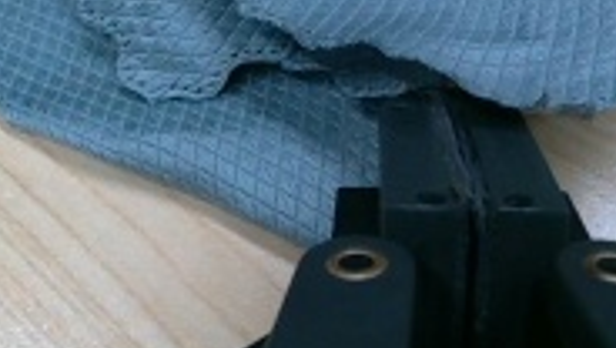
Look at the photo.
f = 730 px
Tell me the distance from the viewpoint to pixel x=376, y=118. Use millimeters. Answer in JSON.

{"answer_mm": 101}

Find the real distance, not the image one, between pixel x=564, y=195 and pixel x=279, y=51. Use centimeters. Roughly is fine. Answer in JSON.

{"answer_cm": 5}

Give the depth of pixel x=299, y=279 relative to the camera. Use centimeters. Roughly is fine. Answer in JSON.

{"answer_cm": 7}

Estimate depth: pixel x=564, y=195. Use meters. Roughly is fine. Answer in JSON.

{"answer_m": 0.08}

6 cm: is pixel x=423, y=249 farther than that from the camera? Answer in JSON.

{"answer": true}

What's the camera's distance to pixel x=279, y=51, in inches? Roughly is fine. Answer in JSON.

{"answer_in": 4}

